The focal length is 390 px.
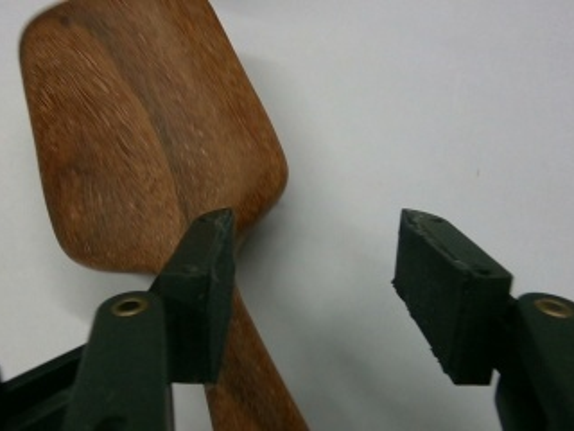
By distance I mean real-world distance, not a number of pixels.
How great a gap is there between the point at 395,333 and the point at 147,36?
0.460 feet

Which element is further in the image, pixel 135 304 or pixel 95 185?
pixel 95 185

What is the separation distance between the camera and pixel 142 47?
14.4cm

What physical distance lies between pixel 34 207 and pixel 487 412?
0.190m

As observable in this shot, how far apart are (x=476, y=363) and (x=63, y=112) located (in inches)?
5.66

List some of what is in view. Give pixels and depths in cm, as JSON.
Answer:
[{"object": "brown wooden paddle hairbrush", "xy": [146, 133], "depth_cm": 12.9}]

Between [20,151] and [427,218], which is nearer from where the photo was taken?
[427,218]

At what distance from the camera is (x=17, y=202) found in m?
0.171

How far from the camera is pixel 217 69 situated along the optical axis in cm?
14.5

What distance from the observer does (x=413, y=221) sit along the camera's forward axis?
0.300 feet

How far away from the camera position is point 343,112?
7.34 inches

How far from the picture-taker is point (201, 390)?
12.4cm

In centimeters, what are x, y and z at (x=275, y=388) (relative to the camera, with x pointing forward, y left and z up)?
(10.2, 0.3, -4.6)

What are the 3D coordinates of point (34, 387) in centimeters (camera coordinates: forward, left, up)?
(6.0, 3.9, -2.7)

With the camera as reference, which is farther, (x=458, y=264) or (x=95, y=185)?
(x=95, y=185)

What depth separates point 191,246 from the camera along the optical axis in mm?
77

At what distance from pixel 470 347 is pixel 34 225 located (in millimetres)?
170

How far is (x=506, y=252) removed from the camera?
5.70 inches
